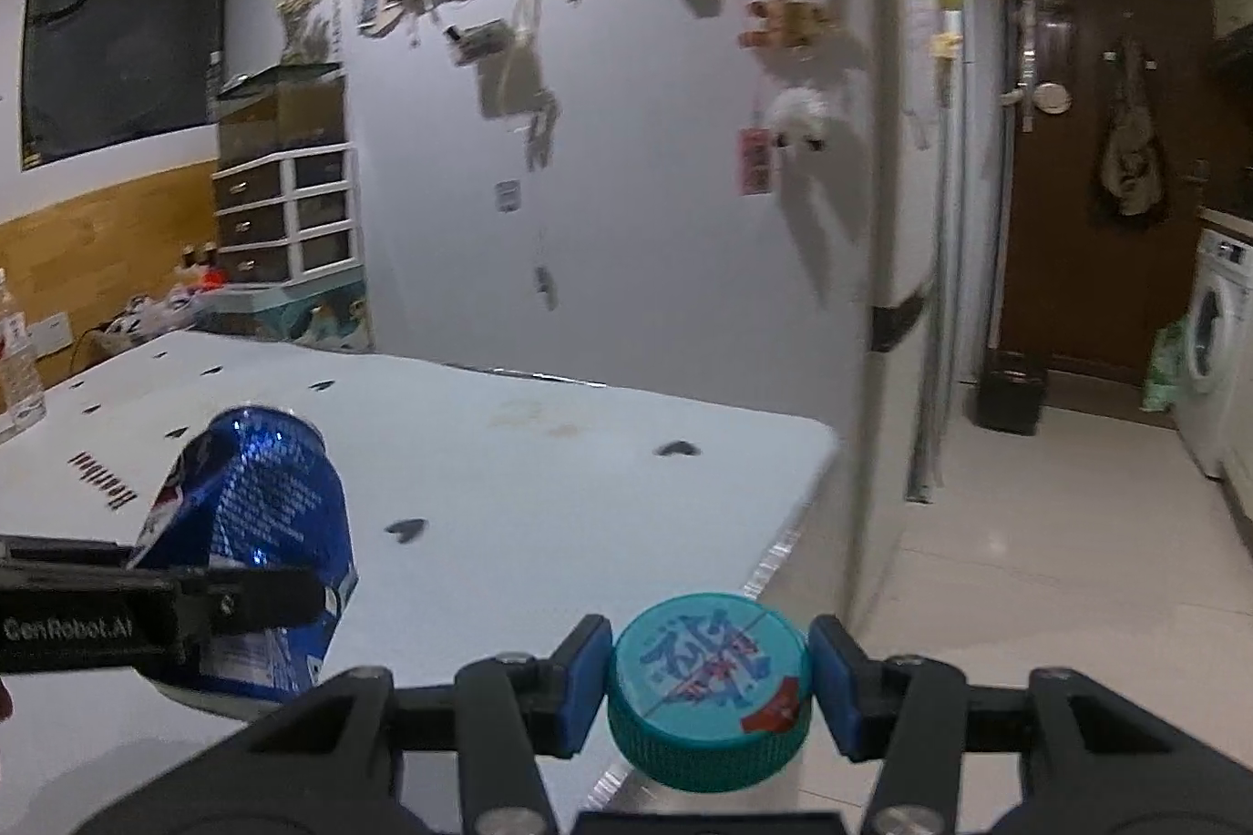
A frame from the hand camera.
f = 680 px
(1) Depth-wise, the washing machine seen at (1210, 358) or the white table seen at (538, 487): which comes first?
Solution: white table
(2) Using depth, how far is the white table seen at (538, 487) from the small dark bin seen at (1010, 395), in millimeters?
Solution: 2228
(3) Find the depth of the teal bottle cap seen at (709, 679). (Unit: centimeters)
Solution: 12.0
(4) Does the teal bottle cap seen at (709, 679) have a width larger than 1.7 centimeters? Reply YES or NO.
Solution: YES
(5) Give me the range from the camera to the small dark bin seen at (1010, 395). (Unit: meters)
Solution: 2.306
